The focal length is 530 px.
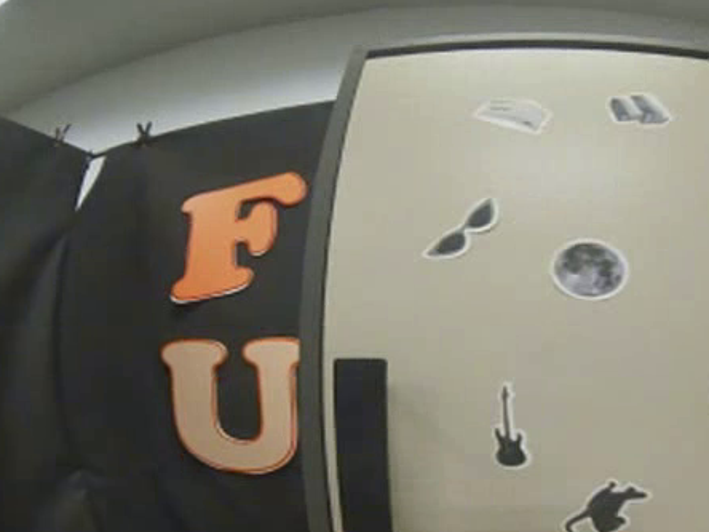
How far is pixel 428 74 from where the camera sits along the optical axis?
340 millimetres

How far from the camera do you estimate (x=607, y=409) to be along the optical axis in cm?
22.5

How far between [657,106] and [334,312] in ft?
0.828

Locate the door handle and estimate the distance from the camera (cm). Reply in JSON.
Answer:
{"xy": [363, 452], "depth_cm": 25.4}

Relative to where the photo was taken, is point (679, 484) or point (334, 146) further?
point (334, 146)

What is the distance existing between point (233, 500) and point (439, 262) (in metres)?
0.716

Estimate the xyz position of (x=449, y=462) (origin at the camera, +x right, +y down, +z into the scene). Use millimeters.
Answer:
(47, 115, 243)

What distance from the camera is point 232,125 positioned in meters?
1.079

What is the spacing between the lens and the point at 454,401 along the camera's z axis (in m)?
0.252

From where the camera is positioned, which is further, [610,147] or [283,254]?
[283,254]

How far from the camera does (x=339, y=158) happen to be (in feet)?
1.083

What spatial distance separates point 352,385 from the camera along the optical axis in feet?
0.874

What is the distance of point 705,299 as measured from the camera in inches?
8.91

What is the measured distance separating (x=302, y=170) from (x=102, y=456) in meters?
0.720

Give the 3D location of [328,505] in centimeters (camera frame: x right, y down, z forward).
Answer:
(-2.1, 14.7, 25.5)

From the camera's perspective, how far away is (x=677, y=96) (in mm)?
278

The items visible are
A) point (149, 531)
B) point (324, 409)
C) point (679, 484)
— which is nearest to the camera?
point (679, 484)

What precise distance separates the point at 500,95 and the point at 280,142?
74.7cm
